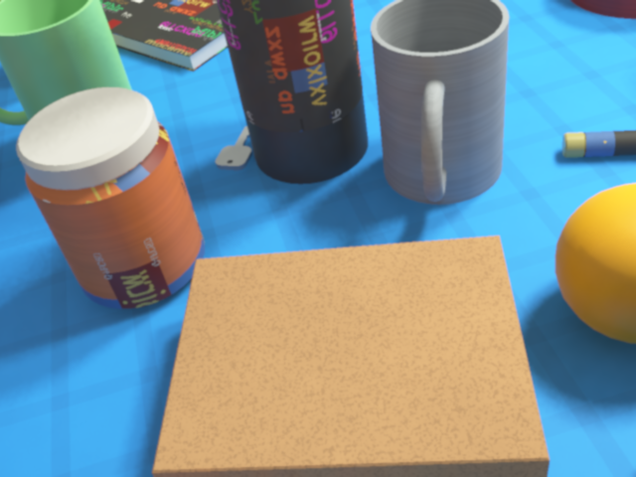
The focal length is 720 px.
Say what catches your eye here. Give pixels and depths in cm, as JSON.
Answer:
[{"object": "key", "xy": [235, 154], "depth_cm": 48.2}, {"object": "jar", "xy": [112, 196], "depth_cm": 33.9}, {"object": "mug", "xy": [435, 80], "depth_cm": 36.5}]

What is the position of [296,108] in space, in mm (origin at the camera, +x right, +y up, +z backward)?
(-12, 74, -416)

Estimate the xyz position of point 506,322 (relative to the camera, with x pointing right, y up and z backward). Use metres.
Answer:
(0.079, -0.035, -0.308)

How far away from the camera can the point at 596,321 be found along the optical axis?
319mm

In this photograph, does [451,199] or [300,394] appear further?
[451,199]

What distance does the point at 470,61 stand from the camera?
36.2 centimetres

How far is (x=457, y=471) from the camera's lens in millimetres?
270

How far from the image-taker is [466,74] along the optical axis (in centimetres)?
36.6

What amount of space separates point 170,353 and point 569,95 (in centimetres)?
30.6

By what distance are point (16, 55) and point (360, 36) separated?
0.26 m

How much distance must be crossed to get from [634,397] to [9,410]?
0.29 meters

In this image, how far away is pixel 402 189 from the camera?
16.94 inches

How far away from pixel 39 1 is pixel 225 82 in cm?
14.4

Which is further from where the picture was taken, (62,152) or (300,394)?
(62,152)

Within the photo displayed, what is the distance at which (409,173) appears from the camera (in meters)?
0.42

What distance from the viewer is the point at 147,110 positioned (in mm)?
351

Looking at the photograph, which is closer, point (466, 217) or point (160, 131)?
point (160, 131)

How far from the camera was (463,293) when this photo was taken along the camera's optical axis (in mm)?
323
